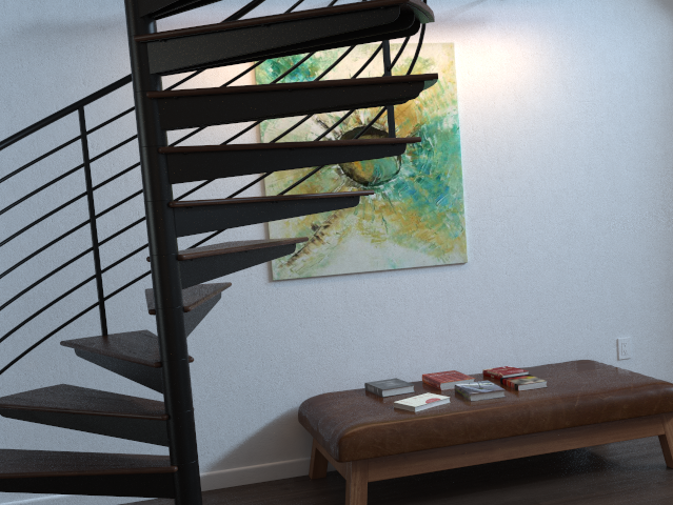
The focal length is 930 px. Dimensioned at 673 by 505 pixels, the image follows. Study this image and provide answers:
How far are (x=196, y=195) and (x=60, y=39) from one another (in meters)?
0.96

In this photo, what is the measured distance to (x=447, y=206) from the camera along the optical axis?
202 inches

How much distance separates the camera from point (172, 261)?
331 cm

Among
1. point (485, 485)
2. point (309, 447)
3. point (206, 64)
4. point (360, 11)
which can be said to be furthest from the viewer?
point (309, 447)

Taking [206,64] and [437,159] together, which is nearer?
[206,64]

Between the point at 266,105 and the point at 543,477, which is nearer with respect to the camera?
the point at 266,105

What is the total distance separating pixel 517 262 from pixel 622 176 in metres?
0.83

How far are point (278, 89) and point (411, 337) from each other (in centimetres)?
222

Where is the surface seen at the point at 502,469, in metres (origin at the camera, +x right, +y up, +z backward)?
(0.87, -1.13, -4.77)

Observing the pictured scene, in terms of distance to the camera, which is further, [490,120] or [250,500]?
[490,120]

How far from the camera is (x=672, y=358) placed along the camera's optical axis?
551 centimetres

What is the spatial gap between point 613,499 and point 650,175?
2.12 meters

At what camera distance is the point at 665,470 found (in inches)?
178

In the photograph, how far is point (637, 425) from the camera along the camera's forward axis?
4498 millimetres

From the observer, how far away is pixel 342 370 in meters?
5.03

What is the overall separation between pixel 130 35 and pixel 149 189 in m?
0.52

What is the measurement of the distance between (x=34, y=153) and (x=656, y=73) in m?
3.46

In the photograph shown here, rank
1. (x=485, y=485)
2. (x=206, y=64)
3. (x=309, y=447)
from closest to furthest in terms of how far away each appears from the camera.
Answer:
1. (x=206, y=64)
2. (x=485, y=485)
3. (x=309, y=447)

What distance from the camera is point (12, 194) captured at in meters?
4.62

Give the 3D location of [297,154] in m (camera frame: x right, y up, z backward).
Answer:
(-0.14, 0.36, -3.47)

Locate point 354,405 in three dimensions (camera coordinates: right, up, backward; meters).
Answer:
(0.09, -0.75, -4.56)

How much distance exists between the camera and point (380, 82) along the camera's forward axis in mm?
3216

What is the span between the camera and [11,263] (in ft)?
15.2
